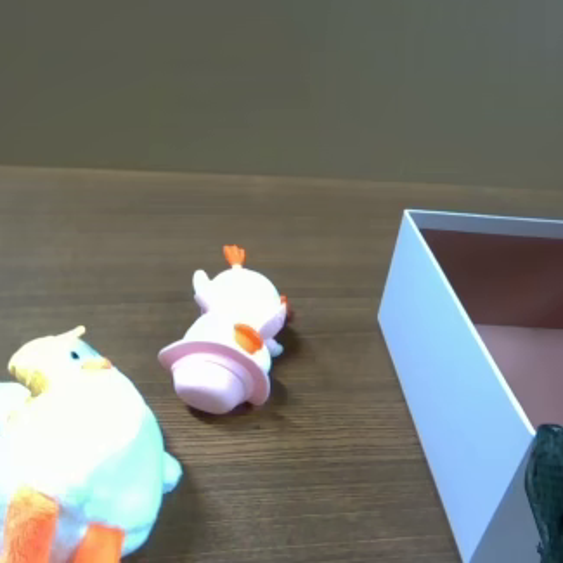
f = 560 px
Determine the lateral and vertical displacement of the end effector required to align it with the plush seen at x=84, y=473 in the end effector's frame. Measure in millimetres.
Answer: 66 millimetres left and 94 millimetres down.
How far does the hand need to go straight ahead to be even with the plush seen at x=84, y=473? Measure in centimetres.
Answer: 8.1 centimetres.
